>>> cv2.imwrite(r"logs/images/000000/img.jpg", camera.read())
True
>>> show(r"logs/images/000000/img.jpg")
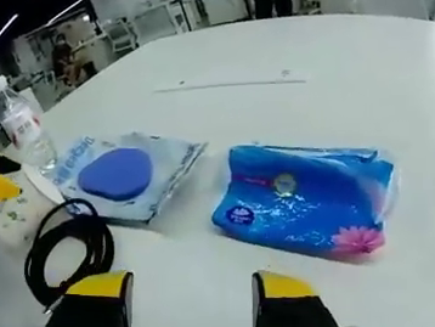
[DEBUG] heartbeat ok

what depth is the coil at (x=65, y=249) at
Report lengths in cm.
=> 21.5
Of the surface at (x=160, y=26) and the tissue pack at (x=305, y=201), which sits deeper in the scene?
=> surface at (x=160, y=26)
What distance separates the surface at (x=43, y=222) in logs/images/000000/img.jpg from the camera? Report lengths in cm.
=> 22.5
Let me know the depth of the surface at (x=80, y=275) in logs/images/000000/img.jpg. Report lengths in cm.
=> 17.5
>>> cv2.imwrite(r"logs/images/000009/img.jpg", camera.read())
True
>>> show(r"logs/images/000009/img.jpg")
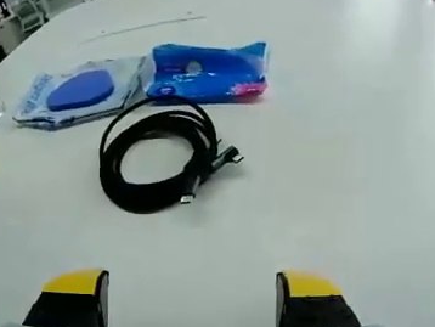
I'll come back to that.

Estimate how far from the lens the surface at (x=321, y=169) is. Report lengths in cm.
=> 19.2
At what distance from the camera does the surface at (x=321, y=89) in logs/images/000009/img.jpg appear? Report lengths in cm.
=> 25.4
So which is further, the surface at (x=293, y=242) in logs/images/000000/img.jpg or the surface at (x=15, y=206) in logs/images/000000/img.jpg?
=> surface at (x=15, y=206) in logs/images/000000/img.jpg
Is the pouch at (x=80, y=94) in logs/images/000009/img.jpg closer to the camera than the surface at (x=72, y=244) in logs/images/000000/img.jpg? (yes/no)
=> no
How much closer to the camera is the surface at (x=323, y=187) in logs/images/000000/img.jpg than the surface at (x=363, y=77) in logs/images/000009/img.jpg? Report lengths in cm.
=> 7.9
